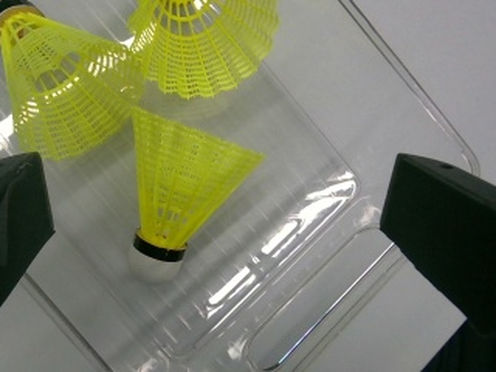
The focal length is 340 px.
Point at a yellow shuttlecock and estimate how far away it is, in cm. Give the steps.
Pixel: (99, 84)
Edges: (9, 84), (126, 48)
Size in the image = sqrt((126 - 9)^2 + (84 - 48)^2) = 122 px
Actual size ≈ 5.6 cm
Depth = focal length * actual size / size in the image = 340 * 5.6 / 122 = 15.6 cm
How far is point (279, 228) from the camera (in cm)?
19.6
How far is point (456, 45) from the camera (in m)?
0.23
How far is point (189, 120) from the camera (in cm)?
19.1
